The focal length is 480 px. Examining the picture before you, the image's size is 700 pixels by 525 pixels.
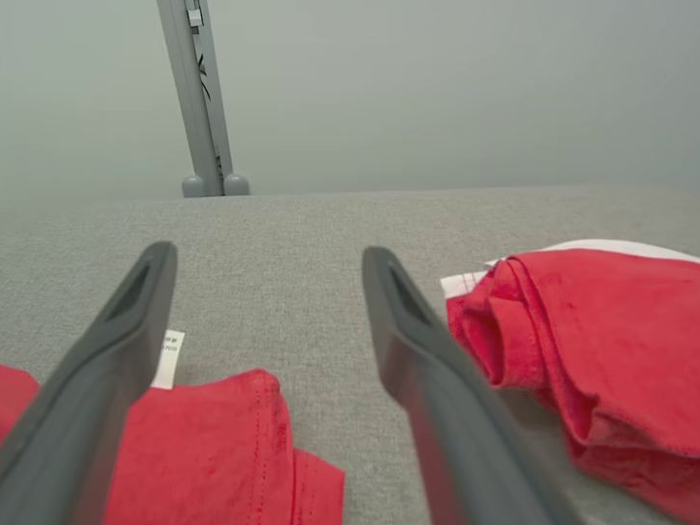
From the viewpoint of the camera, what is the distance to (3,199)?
2.467ft

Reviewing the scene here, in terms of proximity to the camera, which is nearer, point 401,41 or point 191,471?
point 191,471

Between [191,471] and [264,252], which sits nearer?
[191,471]

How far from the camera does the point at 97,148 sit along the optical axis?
695mm

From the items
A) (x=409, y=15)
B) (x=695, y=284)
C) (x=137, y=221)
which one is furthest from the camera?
(x=409, y=15)

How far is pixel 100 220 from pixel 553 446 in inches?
14.95

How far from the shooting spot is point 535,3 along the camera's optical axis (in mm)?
580

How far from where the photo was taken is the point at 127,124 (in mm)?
672

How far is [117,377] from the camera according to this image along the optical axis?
7.1 centimetres

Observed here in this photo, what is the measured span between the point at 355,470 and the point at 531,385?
0.083m

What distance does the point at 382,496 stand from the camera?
0.690ft

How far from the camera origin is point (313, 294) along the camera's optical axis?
308 millimetres

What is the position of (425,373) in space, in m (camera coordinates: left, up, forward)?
(-0.012, -0.017, 0.079)

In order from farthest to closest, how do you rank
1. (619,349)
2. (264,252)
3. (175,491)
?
(264,252) > (619,349) > (175,491)

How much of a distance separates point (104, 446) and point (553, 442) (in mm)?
218

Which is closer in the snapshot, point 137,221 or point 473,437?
point 473,437

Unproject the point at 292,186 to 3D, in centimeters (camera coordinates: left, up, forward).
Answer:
(9.1, 12.1, 74.1)

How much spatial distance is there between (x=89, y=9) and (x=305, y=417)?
62.6cm

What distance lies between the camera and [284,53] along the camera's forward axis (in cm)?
61.3

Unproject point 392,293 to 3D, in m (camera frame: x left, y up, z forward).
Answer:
(-0.008, -0.006, 0.092)

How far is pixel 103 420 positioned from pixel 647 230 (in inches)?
16.23

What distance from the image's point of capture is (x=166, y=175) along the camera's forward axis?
72.7 centimetres

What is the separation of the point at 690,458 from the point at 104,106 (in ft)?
2.424
